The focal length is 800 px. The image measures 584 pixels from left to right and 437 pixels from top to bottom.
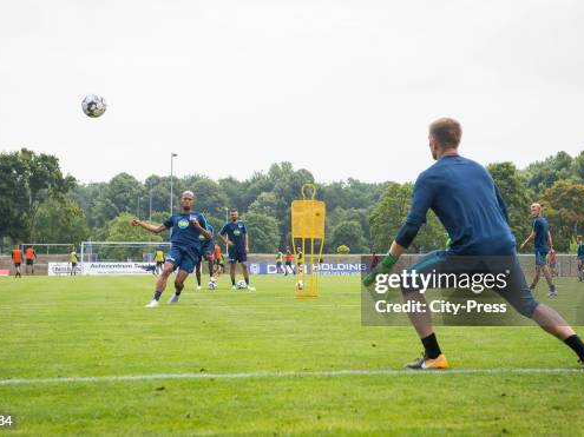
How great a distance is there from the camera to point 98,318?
42.3 feet

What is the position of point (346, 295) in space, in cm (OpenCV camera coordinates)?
(147, 207, 2157)

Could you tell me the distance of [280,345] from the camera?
8704 mm

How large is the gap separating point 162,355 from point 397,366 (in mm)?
2349

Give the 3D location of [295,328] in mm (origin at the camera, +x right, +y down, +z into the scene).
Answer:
(49, 1514, 11023)

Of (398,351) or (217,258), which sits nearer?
(398,351)

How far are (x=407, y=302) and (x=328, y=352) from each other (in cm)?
166

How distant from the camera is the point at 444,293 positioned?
17748 millimetres

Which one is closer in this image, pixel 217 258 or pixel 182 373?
pixel 182 373

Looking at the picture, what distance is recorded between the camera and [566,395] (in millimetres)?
5479

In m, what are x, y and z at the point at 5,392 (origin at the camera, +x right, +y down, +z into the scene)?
(-2.04, 1.24, 5.71)

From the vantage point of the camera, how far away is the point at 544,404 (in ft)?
16.9

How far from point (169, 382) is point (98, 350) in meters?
2.45

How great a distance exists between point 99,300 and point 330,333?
968 cm

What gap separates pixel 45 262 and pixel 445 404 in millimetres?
71600

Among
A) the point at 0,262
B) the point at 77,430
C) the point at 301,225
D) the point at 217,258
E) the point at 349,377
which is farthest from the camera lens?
the point at 0,262

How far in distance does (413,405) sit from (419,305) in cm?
160

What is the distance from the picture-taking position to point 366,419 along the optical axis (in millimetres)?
4658

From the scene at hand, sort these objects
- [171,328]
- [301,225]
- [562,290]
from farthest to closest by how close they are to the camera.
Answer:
[562,290] → [301,225] → [171,328]

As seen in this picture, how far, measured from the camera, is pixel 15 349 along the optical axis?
8531mm

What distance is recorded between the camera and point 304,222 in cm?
1933

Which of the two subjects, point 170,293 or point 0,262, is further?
point 0,262

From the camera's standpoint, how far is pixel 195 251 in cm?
1592
